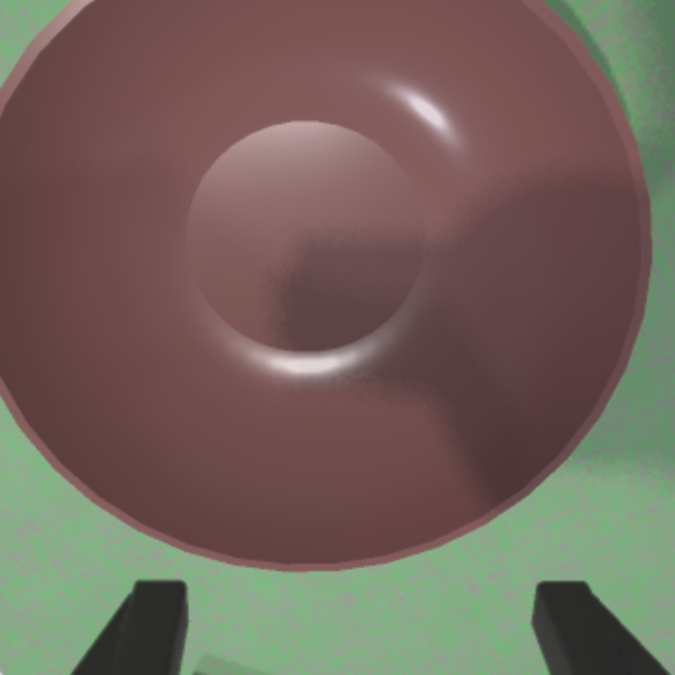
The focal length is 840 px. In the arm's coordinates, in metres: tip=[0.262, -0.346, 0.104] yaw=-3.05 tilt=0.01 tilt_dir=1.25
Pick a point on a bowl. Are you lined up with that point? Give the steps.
Bowl: at (306, 264)
Where the gripper would land: (330, 277)
Error right in the image: about -0.008 m
Error up in the image: about 0.005 m
Image right, in the arm's axes = (cos(yaw), sin(yaw)) = (cos(-3.05), sin(-3.05)) = (-0.996, -0.091)
Image up, in the arm's axes = (-sin(yaw), cos(yaw)) = (0.091, -0.996)
Move = error right * image right + error up * image up = -0.008 * (-0.996, -0.091) + 0.005 * (0.091, -0.996) = (0.008, -0.004) m
New position = tip + move = (0.262, -0.346) + (0.008, -0.004) = (0.270, -0.350) m
Length of the move = sqrt(0.008^2 + (-0.004)^2) = 0.009 m
Lined up (within 0.02 m)? 0.009 < 0.02, so yes
